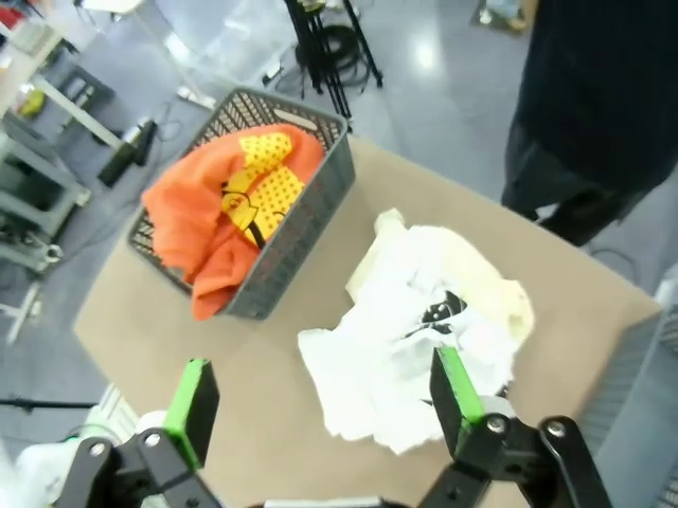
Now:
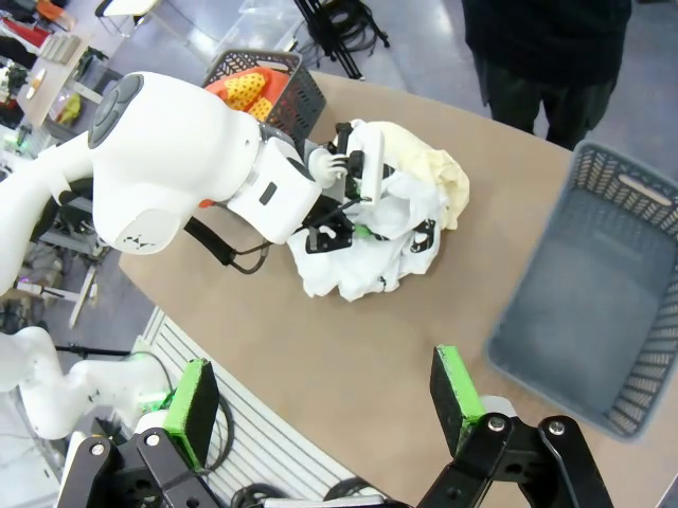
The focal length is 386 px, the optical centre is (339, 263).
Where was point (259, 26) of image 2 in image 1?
[244, 44]
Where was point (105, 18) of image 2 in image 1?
[83, 9]
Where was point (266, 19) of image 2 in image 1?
[253, 37]
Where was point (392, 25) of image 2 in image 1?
[388, 64]
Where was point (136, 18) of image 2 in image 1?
[113, 14]
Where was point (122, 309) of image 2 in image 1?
[65, 336]
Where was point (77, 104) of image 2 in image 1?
[40, 99]
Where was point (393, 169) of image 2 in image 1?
[463, 303]
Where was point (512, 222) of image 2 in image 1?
[567, 362]
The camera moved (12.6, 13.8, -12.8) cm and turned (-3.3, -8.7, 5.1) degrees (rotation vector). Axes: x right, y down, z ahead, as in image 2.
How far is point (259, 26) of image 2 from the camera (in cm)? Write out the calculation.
Match in image 1: (244, 44)
Lens distortion: too large to triangulate
Depth by eye ≈ 205.8 cm
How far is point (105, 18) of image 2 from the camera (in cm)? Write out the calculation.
Match in image 1: (83, 9)
Lens distortion: too large to triangulate
Depth by eye ≈ 341.0 cm
